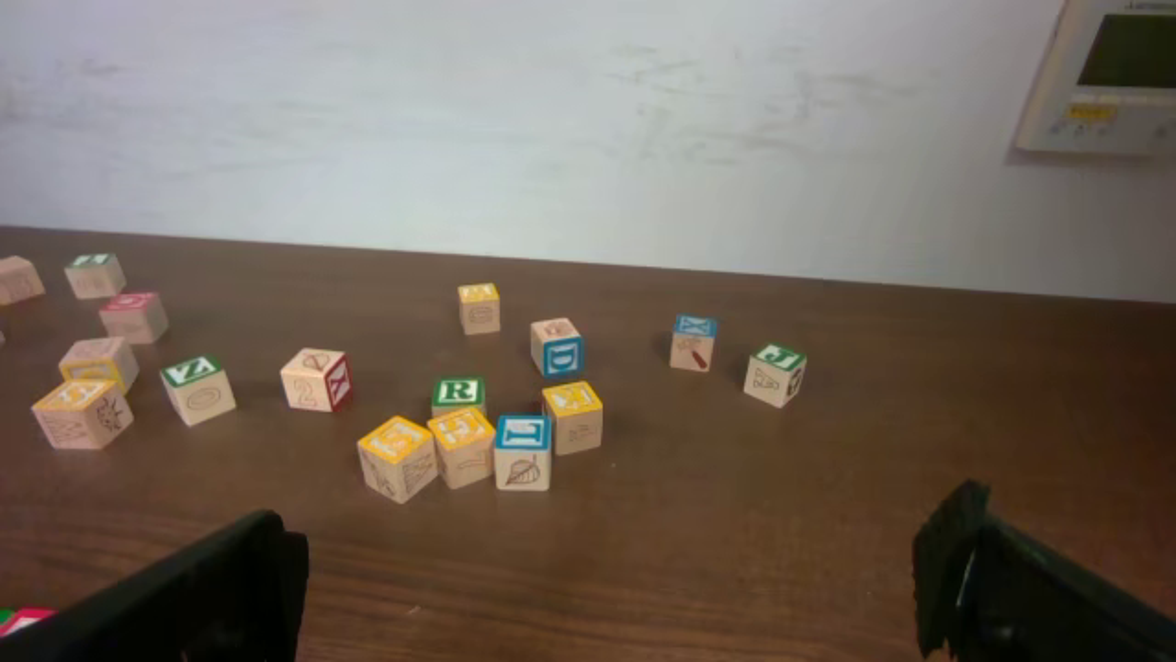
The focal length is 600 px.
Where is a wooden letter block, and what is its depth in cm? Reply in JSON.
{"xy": [463, 431], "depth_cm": 33.9}
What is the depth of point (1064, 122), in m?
0.50
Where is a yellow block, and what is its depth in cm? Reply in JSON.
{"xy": [574, 398], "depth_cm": 36.9}
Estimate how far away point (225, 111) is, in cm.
59.5
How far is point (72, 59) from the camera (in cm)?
58.6
